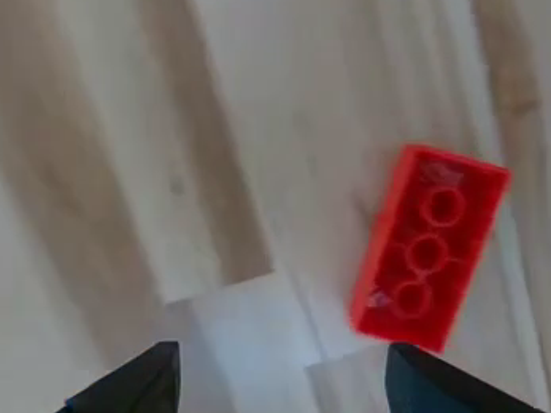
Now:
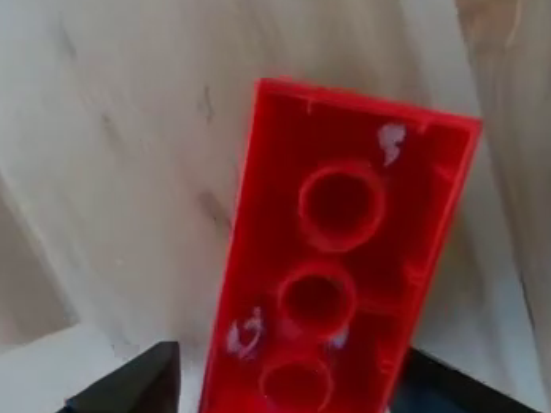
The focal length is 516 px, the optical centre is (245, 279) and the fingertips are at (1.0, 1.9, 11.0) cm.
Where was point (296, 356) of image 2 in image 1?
[414, 282]
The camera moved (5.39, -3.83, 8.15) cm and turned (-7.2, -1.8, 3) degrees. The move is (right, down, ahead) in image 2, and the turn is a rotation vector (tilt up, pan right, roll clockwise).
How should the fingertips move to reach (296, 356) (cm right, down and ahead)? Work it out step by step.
Match in image 1: (414, 282)
Lens distortion: small
With the camera's turn undone = (414, 282) rotated by (7.2, 1.8, -3) degrees = (432, 207)
Parallax in y = 207 - 356 = -149 px
Pixels from centre = 207 - 279 = -72 px
Depth = (focal length × move down - pixels from centre × move ahead) / parallax = (516 × (-3.83) - (-72) × 8.15) / (-149) = (-1976.28 - (-586.8)) / (-149) = -1389.48 / (-149) = 9.3 cm
Right of the camera = (x - centre x) × depth / focal length = (296 - 245) × 9.3 / 516 = 0.9 cm
Down from the camera = (y - centre y) × depth / focal length = (356 - 279) × 9.3 / 516 = 1.4 cm
From the fingertips = (right, down, depth) - fingertips = (0.9, 1.4, 9.3) - (1.0, 1.9, 11.0) = (-0.1, -0.5, -1.7) cm
Between the fingers? maybe
